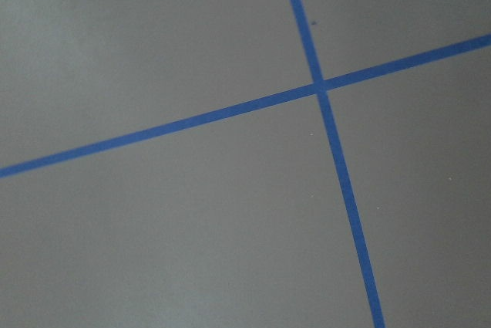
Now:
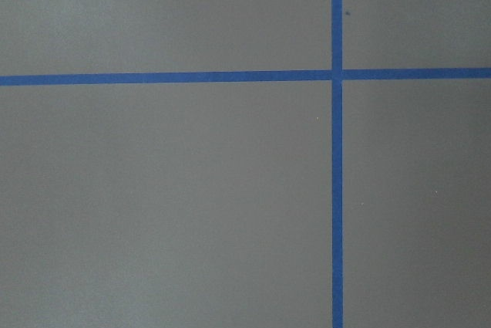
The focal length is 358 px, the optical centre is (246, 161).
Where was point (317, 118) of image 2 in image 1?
[311, 134]
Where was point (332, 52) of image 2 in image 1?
[309, 65]
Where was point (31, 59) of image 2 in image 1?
[27, 146]
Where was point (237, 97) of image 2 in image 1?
[227, 133]
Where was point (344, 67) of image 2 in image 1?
[325, 77]
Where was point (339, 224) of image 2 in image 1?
[359, 232]
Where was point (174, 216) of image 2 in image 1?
[197, 262]
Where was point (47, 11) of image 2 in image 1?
[29, 97]
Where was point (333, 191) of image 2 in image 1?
[345, 202]
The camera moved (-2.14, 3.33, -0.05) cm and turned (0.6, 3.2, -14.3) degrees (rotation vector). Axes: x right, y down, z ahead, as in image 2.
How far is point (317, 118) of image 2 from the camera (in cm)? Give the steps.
Match in image 1: (311, 134)
Lens distortion: small
Without the rotation = (311, 134) rotated by (-0.6, -3.2, 14.3) degrees = (295, 152)
Disparity in y = 152 - 118 = 34 px
Pixels from centre = 152 - 161 = -9 px
Depth = (focal length × move down - pixels from centre × move ahead) / disparity = (358 × 3.33 - (-9) × (-0.05)) / 34 = (1192.14 - 0.45) / 34 = 1191.69 / 34 = 35.0 cm
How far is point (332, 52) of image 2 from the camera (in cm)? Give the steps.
Match in image 1: (309, 65)
Lens distortion: small
Without the rotation = (309, 65) rotated by (-0.6, -3.2, 14.3) degrees = (310, 86)
Disparity in y = 86 - 52 = 34 px
Pixels from centre = 86 - 161 = -75 px
Depth = (focal length × move down - pixels from centre × move ahead) / disparity = (358 × 3.33 - (-75) × (-0.05)) / 34 = (1192.14 - 3.75) / 34 = 1188.39 / 34 = 35.0 cm
